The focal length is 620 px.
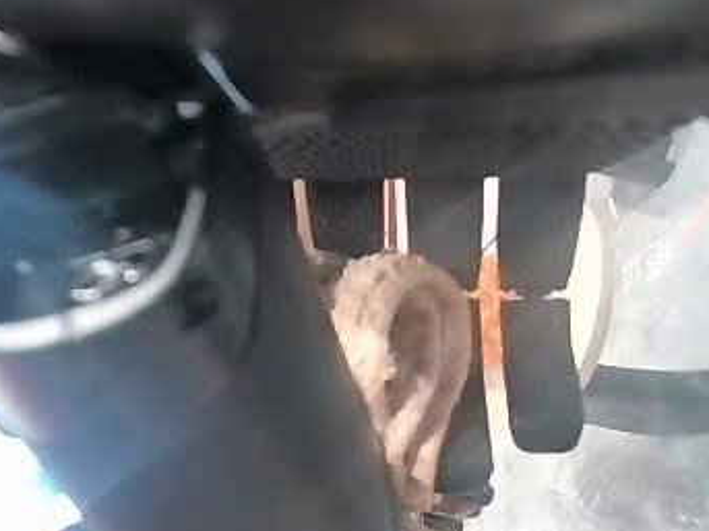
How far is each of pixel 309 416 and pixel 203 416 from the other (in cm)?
1.2

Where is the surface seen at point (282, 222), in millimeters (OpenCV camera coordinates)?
(-7, -4, 66)

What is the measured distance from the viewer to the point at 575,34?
5.3cm

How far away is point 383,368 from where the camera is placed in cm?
9.5

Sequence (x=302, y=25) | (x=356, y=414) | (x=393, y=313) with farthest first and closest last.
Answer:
1. (x=393, y=313)
2. (x=356, y=414)
3. (x=302, y=25)

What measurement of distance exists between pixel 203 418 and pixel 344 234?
0.056 meters

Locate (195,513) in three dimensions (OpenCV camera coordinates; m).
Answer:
(-0.018, 0.027, 0.066)

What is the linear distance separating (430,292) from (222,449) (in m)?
0.046

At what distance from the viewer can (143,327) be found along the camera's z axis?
0.184 ft

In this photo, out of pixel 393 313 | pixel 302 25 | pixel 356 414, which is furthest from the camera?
pixel 393 313

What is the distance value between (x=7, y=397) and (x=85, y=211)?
1.9 cm

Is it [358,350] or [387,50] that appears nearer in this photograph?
[387,50]

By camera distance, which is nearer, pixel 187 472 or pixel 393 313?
pixel 187 472

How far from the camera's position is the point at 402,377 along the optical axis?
0.321 ft

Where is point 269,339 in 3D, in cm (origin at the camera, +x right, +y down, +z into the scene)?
(-0.9, 0.8, 6.3)

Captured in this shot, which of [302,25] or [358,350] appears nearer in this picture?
[302,25]

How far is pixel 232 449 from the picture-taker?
64 millimetres

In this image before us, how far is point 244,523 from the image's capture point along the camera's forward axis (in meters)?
0.068

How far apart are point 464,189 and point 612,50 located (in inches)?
1.97

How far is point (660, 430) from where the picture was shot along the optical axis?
0.776m

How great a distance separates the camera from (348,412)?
0.241 feet

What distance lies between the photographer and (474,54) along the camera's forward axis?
0.180 ft

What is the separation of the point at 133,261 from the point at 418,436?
57 millimetres
